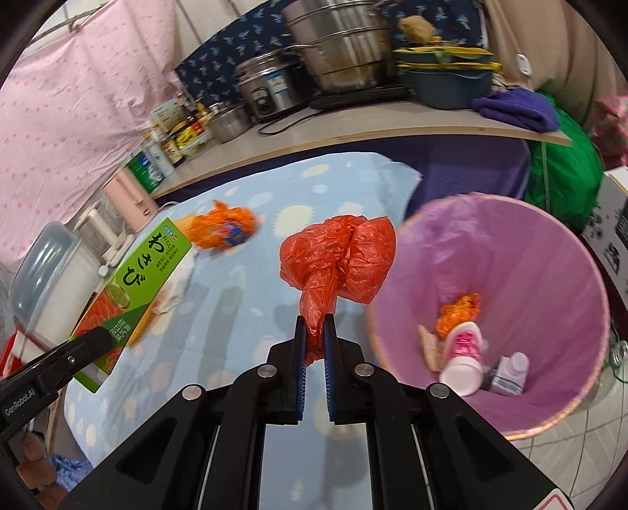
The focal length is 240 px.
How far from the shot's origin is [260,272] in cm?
29.6

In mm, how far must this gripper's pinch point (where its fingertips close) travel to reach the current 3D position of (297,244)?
48

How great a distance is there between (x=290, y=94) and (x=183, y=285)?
0.716 metres

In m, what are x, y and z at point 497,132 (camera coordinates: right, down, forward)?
(0.325, -0.234, 0.295)

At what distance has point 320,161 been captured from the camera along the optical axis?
0.442 m

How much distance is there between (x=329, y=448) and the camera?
5.89 inches

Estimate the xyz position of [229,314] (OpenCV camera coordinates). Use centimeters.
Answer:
(-10.1, 5.9, 26.8)

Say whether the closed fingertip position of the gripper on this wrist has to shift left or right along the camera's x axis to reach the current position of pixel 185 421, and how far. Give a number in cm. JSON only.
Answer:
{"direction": "left", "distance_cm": 3.8}

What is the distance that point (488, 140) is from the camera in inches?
15.31

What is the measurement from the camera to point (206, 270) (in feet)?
1.113

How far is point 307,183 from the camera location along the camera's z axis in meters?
0.392

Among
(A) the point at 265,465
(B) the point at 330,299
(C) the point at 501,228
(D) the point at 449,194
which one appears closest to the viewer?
(B) the point at 330,299

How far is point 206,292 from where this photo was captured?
307 millimetres

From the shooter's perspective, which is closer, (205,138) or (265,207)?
(265,207)

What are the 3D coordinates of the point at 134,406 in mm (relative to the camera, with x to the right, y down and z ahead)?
(-243, 192, 215)

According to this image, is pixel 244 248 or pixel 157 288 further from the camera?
pixel 244 248

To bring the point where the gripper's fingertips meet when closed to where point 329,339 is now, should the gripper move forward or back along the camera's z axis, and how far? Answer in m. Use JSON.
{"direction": "back", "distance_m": 0.032}

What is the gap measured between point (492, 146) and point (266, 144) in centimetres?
55.4

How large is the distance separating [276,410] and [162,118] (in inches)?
53.91

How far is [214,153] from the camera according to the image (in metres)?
0.752

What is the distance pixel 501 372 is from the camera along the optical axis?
20.5 centimetres

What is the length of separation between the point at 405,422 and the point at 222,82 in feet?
4.520

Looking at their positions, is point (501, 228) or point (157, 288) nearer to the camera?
point (157, 288)

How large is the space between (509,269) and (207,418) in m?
0.336

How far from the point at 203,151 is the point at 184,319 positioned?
855mm

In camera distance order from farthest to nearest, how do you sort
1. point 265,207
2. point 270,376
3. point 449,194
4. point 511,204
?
point 449,194, point 265,207, point 511,204, point 270,376

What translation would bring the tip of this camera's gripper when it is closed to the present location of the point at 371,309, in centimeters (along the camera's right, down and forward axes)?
(4.3, 0.0, 5.8)
